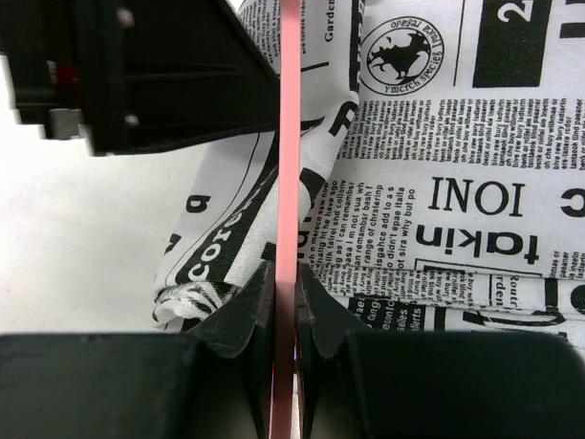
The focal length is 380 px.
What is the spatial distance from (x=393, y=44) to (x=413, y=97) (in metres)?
0.033

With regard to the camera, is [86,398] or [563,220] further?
[563,220]

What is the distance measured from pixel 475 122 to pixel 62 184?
0.290m

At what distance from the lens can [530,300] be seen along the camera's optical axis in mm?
180

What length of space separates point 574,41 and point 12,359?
25.1 centimetres

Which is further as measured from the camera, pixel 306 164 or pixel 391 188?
pixel 391 188

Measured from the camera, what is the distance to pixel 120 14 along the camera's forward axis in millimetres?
98

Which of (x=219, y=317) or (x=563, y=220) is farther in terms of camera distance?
(x=563, y=220)

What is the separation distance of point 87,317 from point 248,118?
19.5 centimetres

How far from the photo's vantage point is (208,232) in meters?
0.199

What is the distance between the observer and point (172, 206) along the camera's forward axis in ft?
0.839

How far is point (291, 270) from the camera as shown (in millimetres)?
119

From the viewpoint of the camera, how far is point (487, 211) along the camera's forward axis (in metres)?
0.193

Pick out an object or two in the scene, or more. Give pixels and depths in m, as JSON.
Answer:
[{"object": "trousers", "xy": [441, 135], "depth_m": 0.206}, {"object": "pink bar", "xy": [288, 135], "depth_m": 0.122}]

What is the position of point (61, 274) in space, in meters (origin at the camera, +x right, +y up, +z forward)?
(-0.168, -0.040, 0.269)

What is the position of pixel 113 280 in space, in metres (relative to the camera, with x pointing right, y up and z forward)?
(-0.124, -0.042, 0.256)

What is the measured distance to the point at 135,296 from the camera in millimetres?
249

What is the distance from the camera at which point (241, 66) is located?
139mm
